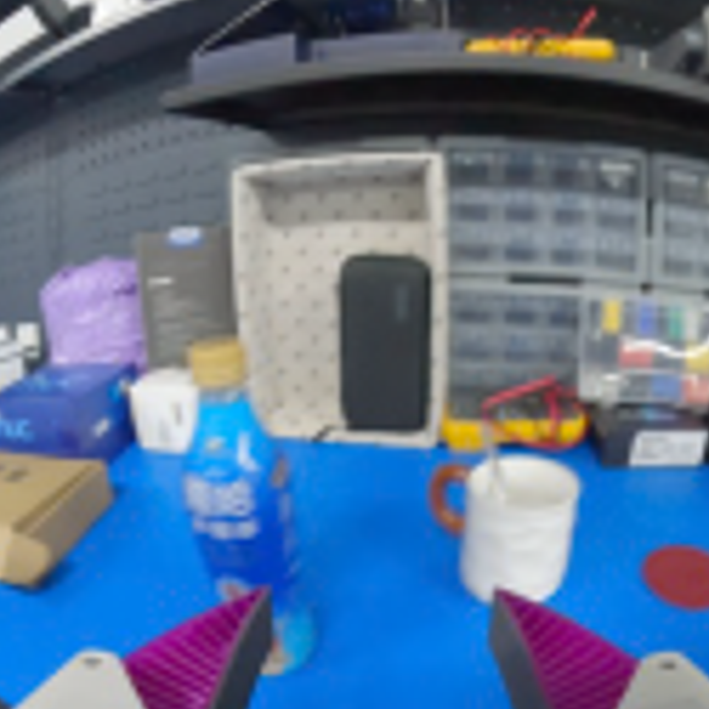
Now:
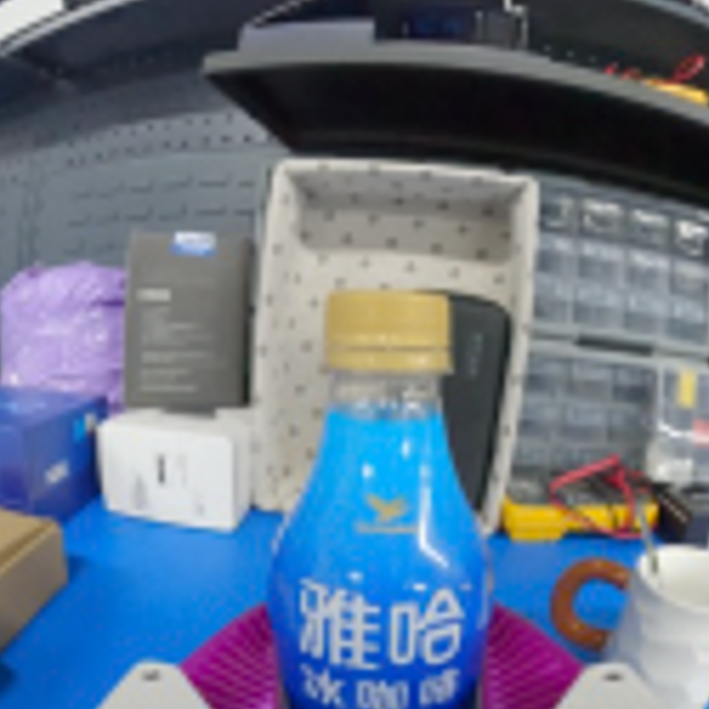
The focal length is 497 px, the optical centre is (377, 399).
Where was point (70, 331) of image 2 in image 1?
[101, 316]
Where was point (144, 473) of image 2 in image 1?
[166, 418]
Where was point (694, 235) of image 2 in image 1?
[618, 173]
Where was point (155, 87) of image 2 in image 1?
[143, 92]
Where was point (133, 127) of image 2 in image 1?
[130, 129]
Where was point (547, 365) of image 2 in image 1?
[483, 301]
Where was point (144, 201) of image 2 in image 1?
[151, 191]
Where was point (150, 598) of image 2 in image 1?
[169, 506]
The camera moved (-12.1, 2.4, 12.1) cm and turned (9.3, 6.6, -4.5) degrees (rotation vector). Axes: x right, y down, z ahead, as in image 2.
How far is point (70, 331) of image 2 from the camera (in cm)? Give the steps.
Match in image 1: (101, 316)
Lens distortion: too large to triangulate
Depth by eye ≈ 49.5 cm
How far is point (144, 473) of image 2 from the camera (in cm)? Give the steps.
Match in image 1: (166, 418)
Lens distortion: too large to triangulate
Depth by eye ≈ 43.4 cm
